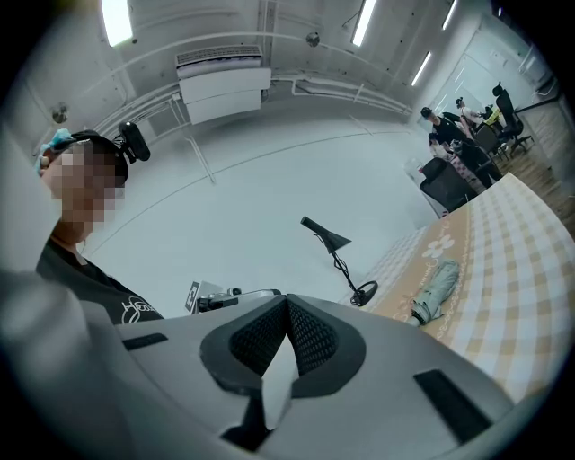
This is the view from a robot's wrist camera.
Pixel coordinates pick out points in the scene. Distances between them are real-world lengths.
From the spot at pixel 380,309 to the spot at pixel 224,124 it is two hundred thirty-six centimetres.
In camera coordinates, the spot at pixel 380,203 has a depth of one hundred twenty-seven centimetres.
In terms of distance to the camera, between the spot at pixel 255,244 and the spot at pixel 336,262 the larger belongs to the spot at pixel 255,244.
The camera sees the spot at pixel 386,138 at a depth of two hundred two centimetres.
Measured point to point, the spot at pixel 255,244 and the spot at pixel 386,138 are three hundred seven centimetres apart.
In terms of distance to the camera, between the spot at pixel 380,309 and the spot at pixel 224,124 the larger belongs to the spot at pixel 224,124.
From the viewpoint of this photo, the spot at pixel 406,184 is one hundred fifty-two centimetres away.
